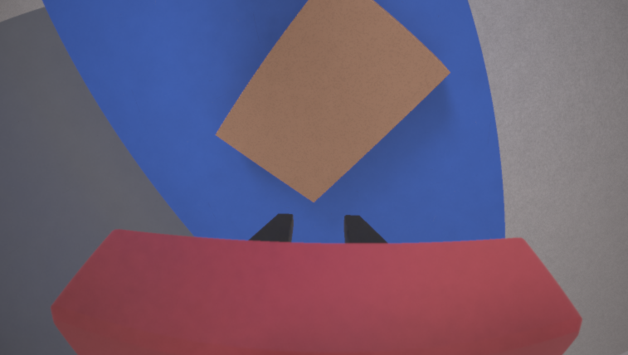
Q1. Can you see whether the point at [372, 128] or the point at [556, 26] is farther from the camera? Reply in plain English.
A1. Ranking the point at [372, 128] and the point at [556, 26] by depth, the farther comes out as the point at [556, 26].

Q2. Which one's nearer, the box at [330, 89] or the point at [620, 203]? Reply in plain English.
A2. Of the point at [620, 203] and the box at [330, 89], the one nearer the lens is the box at [330, 89].

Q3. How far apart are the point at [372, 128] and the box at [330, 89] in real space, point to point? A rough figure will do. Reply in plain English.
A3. The vector from the point at [372, 128] to the box at [330, 89] has a length of 62 millimeters.

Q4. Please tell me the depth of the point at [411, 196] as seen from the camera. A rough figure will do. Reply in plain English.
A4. The point at [411, 196] appears at a camera distance of 430 millimeters.

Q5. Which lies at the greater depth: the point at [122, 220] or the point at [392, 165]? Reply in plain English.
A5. Between the point at [122, 220] and the point at [392, 165], the more distant from the lens is the point at [122, 220].

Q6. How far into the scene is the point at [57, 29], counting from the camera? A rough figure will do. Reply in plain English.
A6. The z-distance from the camera to the point at [57, 29] is 339 millimeters.

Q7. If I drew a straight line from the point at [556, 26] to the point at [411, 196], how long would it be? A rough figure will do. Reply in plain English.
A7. The point at [556, 26] and the point at [411, 196] are 883 millimeters apart.

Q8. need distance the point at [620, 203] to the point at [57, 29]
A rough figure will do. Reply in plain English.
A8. The direct distance between the point at [620, 203] and the point at [57, 29] works out to 2116 millimeters.

